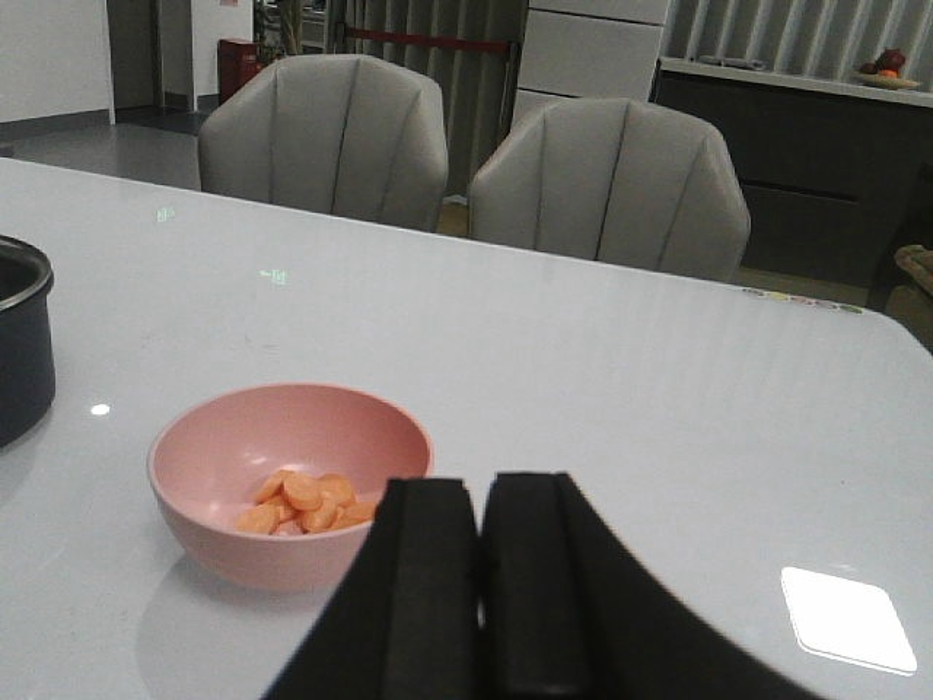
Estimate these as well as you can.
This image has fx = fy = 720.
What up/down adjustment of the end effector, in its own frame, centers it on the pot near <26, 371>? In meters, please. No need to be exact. down 0.09 meters
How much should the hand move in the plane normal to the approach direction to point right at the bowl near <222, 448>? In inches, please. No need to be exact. left 5 inches, down 5 inches
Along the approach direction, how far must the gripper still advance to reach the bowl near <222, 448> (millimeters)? 241 millimeters
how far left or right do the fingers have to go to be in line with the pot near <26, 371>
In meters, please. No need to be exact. left 0.25 meters
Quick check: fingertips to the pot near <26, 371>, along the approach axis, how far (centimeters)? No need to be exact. 28 centimeters
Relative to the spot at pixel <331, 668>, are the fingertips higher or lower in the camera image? higher
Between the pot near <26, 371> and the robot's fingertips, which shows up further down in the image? the robot's fingertips
